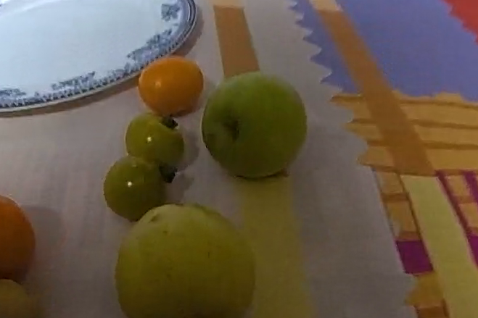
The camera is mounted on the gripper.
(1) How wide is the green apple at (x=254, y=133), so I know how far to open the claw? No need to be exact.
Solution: 2 in
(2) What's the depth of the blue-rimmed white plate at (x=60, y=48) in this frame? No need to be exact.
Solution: 12 in
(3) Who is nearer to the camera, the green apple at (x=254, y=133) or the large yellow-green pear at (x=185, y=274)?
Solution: The large yellow-green pear
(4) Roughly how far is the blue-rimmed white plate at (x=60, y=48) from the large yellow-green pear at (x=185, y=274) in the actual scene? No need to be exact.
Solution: 9 in
